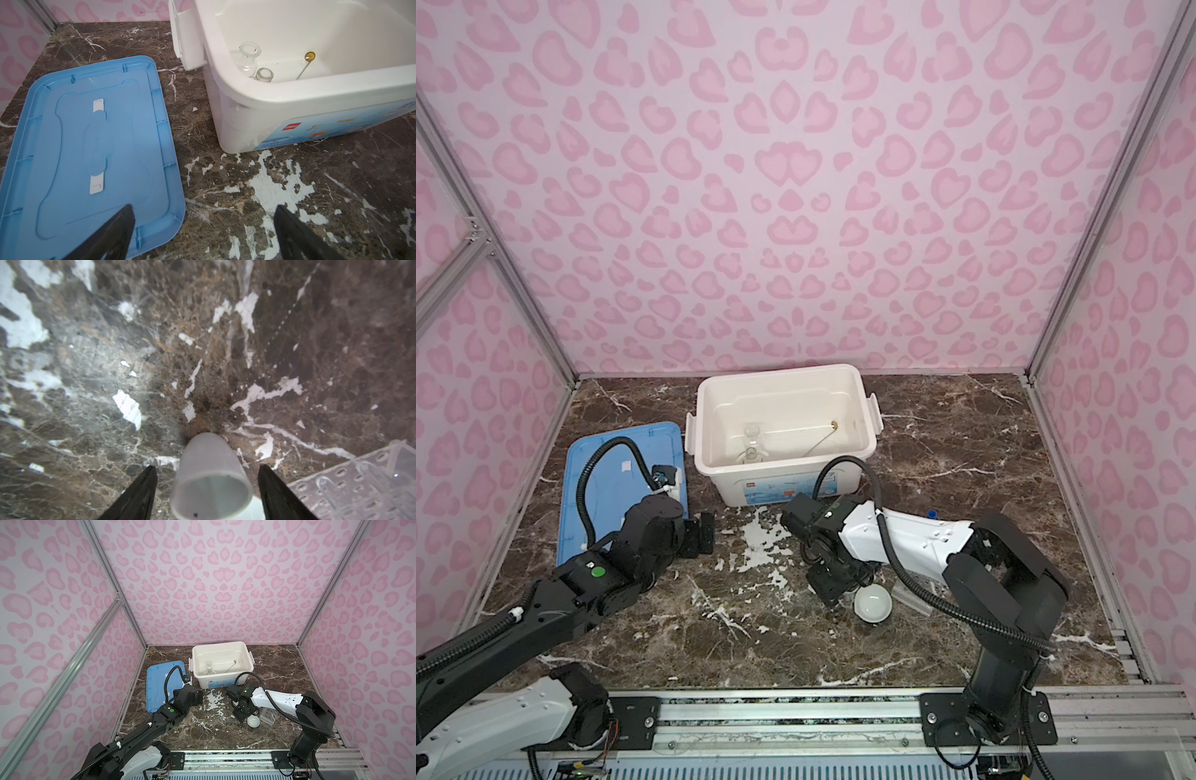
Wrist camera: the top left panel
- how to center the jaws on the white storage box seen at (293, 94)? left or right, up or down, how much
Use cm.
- Right 5.2 cm; up 6.7 cm
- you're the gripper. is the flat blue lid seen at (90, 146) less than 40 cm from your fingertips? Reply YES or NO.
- YES
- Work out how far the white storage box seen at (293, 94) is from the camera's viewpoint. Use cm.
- 8.2 cm
